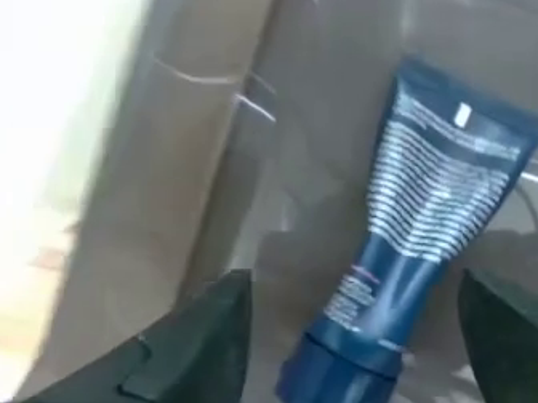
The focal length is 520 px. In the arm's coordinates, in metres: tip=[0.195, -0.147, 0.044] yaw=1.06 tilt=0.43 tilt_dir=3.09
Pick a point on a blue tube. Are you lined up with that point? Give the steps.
Blue tube: pixel (415, 245)
Spot straight below the gripper: (382, 279)
Error right in the image ≈ 0.009 m
Error up in the image ≈ 0.009 m
Image right, in the arm's axes = (cos(yaw), sin(yaw)) = (cos(1.06), sin(1.06)) = (0.489, 0.872)
Image up, in the arm's axes = (-sin(yaw), cos(yaw)) = (-0.872, 0.489)
Move = error right × image right + error up × image up = 0.009 × (0.489, 0.872) + 0.009 × (-0.872, 0.489) = (-0.003, 0.012) m
Goal = tip + move = (0.195, -0.147) + (-0.003, 0.012) = (0.192, -0.135) m
Length of the move = √((-0.003)² + 0.012²) = 0.012 m
Lined up (within 0.02 m)? 0.012 < 0.02, so yes
